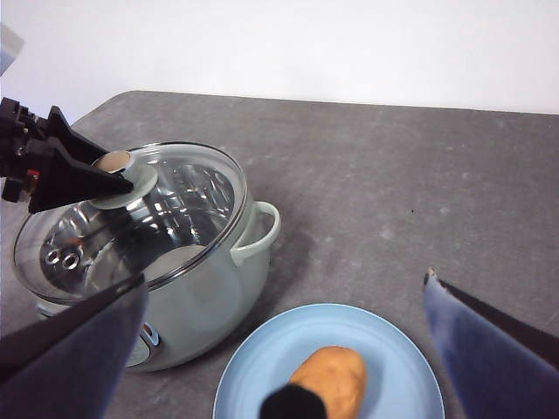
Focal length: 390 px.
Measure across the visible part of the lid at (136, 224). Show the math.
Actual span ≈ 22.3 cm
Opposite edges: (33, 291), (233, 161)
Span in pixels = √((233 − 33)² + (291 − 161)²) = 239 px
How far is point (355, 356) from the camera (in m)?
0.345
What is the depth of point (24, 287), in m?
0.350
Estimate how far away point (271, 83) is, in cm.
82.9
